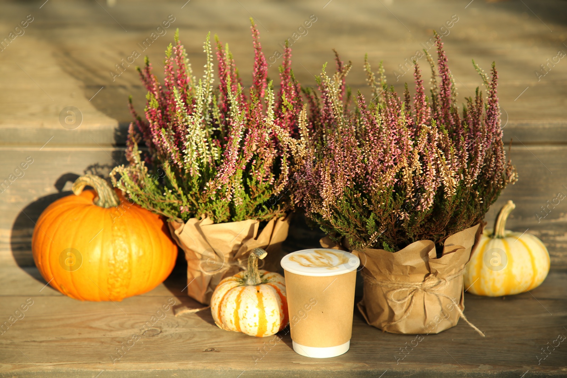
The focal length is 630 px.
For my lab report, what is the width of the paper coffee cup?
Approximately 7.1 centimeters
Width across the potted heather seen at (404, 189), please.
Approximately 24.4 centimeters
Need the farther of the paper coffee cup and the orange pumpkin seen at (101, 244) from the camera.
The orange pumpkin
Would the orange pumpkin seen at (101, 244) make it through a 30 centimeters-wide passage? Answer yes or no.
Yes
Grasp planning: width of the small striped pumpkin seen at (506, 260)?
Approximately 11.4 centimeters
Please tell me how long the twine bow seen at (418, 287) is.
Approximately 14.7 centimeters
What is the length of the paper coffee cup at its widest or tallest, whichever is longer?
Approximately 11.8 centimeters
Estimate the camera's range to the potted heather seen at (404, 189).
Approximately 69.1 centimeters
